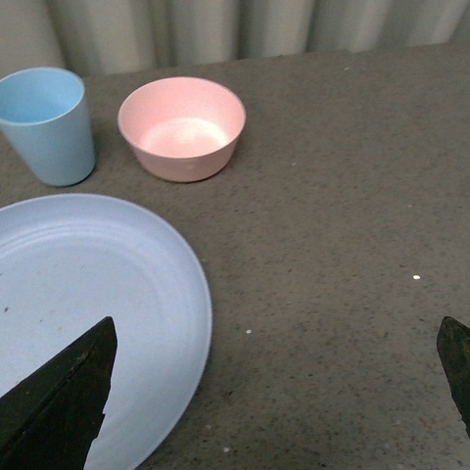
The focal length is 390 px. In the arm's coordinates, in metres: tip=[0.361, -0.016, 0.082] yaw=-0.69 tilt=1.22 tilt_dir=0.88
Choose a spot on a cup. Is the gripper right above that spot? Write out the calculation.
Cup: at (36, 107)
Spot straight below the gripper: (248, 463)
Gap right in the image ~ -0.190 m
Gap up in the image ~ 0.267 m
Image right, in the arm's axes = (cos(yaw), sin(yaw)) = (cos(-0.69), sin(-0.69)) = (0.771, -0.637)
Image up, in the arm's axes = (-sin(yaw), cos(yaw)) = (0.637, 0.771)
Move = gap right * image right + gap up * image up = -0.190 * (0.771, -0.637) + 0.267 * (0.637, 0.771) = (0.024, 0.327) m
Goal = tip + move = (0.361, -0.016) + (0.024, 0.327) = (0.385, 0.311) m
Length of the move = sqrt(0.024**2 + 0.327**2) = 0.328 m
Lined up (within 0.02 m)? 0.328 >= 0.02, so no
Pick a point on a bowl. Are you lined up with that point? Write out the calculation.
Bowl: at (180, 122)
Spot straight below the gripper: (248, 463)
Gap right in the image ~ -0.070 m
Gap up in the image ~ 0.316 m
Image right, in the arm's axes = (cos(yaw), sin(yaw)) = (cos(-0.69), sin(-0.69)) = (0.771, -0.637)
Image up, in the arm's axes = (-sin(yaw), cos(yaw)) = (0.637, 0.771)
Move = gap right * image right + gap up * image up = -0.070 * (0.771, -0.637) + 0.316 * (0.637, 0.771) = (0.147, 0.288) m
Goal = tip + move = (0.361, -0.016) + (0.147, 0.288) = (0.508, 0.272) m
Length of the move = sqrt(0.147**2 + 0.288**2) = 0.323 m
Lined up (within 0.02 m)? 0.323 >= 0.02, so no
